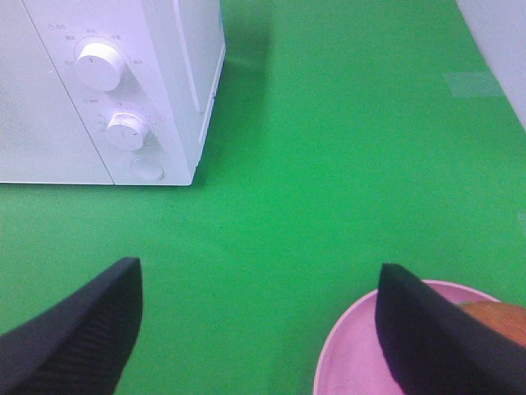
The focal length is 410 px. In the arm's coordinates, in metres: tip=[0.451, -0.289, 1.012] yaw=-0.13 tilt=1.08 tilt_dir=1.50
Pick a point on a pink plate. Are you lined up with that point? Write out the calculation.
Pink plate: at (349, 358)
Spot straight below the gripper: below the image
Error right in the image: about 0.052 m
Error up in the image: about 0.061 m
Image right, in the arm's axes = (cos(yaw), sin(yaw)) = (cos(-0.13), sin(-0.13)) = (0.992, -0.130)
Image up, in the arm's axes = (-sin(yaw), cos(yaw)) = (0.130, 0.992)
Move = error right * image right + error up * image up = 0.052 * (0.992, -0.130) + 0.061 * (0.130, 0.992) = (0.060, 0.054) m
Goal = tip + move = (0.451, -0.289) + (0.060, 0.054) = (0.511, -0.235) m
Distance to move = sqrt(0.060^2 + 0.054^2) = 0.081 m
Lined up (within 0.02 m)? 0.081 >= 0.02, so no
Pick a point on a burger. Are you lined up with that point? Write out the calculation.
Burger: at (499, 318)
Spot straight below the gripper: below the image
Error right in the image: about 0.144 m
Error up in the image: about 0.056 m
Image right, in the arm's axes = (cos(yaw), sin(yaw)) = (cos(-0.13), sin(-0.13)) = (0.992, -0.130)
Image up, in the arm's axes = (-sin(yaw), cos(yaw)) = (0.130, 0.992)
Move = error right * image right + error up * image up = 0.144 * (0.992, -0.130) + 0.056 * (0.130, 0.992) = (0.150, 0.037) m
Goal = tip + move = (0.451, -0.289) + (0.150, 0.037) = (0.601, -0.252) m
Distance to move = sqrt(0.150^2 + 0.037^2) = 0.154 m
Lined up (within 0.02 m)? 0.154 >= 0.02, so no
